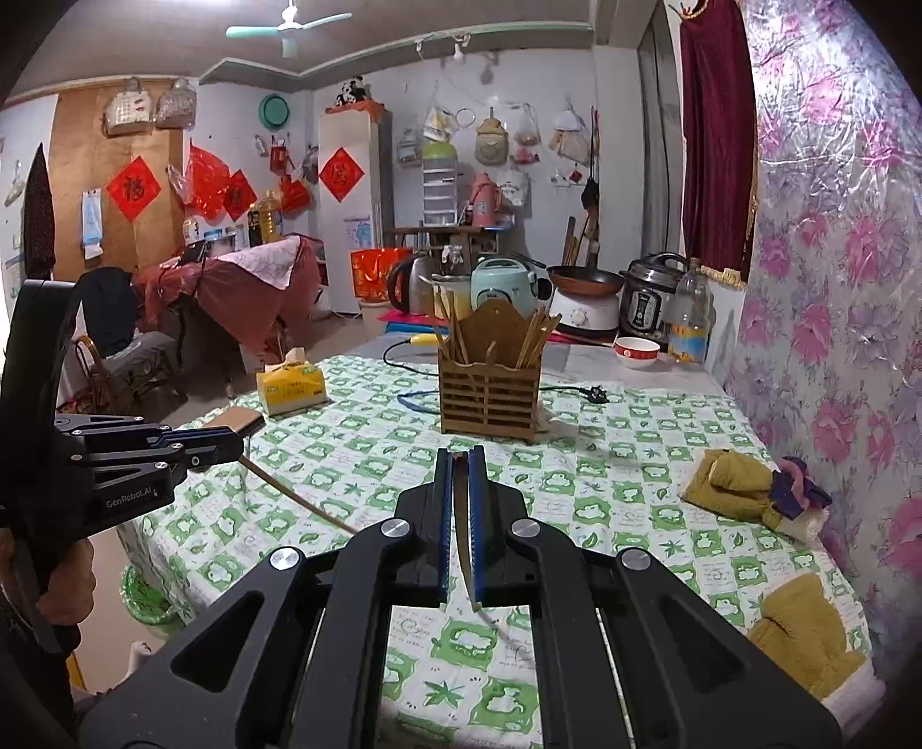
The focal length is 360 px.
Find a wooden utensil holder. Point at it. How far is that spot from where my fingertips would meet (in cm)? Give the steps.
Where the fingertips would meet: pixel (464, 466), depth ≈ 12.9 cm
Wooden utensil holder: pixel (482, 398), depth ≈ 51.5 cm
Ahead = object depth − fingertip depth = 51.5 − 12.9 = 38.6 cm
Right of the fingertips ≈ 2.9 cm
Down from the fingertips ≈ 0.7 cm
Total distance = √(ahead² + right² + down²) = √(38.6² + 2.9² + 0.7²) = 38.7 cm
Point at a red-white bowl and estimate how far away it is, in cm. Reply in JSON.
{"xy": [635, 352], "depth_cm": 79.4}
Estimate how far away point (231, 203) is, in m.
2.167
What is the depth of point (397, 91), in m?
2.240
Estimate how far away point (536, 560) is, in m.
0.068
